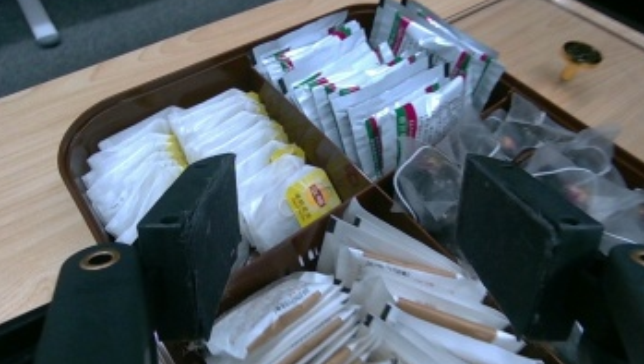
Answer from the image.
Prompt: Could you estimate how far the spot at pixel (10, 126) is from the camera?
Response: Roughly 11.4 inches

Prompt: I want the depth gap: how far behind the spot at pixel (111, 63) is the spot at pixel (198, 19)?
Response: Roughly 50.2 inches

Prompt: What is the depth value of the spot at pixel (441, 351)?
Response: Roughly 6.4 inches

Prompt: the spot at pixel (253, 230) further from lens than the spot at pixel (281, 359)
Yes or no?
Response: Yes

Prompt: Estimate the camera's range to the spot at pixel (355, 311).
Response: Roughly 6.8 inches

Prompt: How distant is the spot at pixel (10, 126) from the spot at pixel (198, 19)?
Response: Roughly 58.5 inches

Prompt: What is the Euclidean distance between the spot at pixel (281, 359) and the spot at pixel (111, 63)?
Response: Roughly 11.8 inches

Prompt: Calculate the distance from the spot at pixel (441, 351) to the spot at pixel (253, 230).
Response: Roughly 4.3 inches

